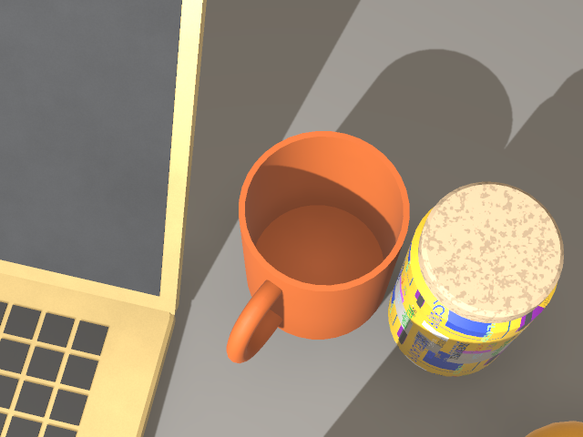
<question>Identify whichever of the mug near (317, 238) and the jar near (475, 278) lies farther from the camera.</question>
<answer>Looks like the mug.</answer>
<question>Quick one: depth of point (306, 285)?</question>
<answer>Point (306, 285) sits about 45.7 cm away.</answer>
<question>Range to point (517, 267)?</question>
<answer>Maybe 42.9 cm.</answer>
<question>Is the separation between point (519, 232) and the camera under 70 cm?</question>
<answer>Yes</answer>
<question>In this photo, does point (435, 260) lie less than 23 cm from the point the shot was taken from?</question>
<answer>No</answer>
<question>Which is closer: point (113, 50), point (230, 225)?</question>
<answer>It's point (113, 50).</answer>
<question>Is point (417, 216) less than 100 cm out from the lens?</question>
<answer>Yes</answer>
